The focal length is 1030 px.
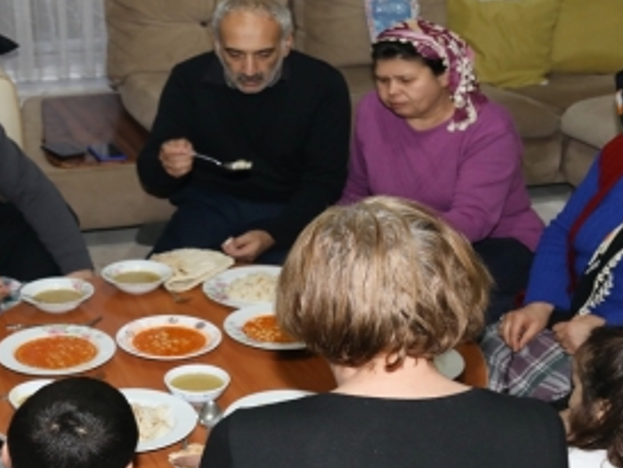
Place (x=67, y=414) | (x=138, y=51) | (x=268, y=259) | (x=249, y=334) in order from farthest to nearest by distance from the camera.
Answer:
(x=138, y=51) > (x=268, y=259) > (x=249, y=334) > (x=67, y=414)

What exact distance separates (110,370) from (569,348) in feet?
3.90

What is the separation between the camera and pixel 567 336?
2.75 meters

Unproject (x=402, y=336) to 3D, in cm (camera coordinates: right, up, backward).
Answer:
(12, -14, -142)

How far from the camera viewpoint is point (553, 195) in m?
5.12

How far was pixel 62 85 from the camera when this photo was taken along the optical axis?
5581 mm

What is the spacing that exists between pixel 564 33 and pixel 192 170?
8.07 ft

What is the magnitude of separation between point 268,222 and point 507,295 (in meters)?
0.82

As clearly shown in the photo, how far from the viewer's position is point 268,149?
138 inches

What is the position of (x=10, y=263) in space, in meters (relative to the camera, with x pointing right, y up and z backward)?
(-1.00, -0.10, -3.35)

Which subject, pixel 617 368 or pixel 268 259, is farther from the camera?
pixel 268 259

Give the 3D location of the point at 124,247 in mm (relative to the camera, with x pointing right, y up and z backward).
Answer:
(-794, -57, -4326)

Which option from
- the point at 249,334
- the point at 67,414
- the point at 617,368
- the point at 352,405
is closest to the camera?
the point at 352,405

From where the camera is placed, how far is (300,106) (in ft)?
11.4

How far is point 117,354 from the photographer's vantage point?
2.43 m

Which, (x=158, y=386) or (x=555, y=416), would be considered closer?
(x=555, y=416)

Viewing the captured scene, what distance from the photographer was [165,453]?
205 centimetres

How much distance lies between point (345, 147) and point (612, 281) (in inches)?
42.4

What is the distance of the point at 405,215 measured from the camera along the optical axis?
59.5 inches

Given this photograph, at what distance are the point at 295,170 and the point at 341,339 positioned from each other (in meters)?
2.17

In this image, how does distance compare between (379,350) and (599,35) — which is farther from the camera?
(599,35)

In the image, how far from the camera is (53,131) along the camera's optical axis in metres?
4.59

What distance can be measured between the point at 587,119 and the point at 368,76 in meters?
1.02
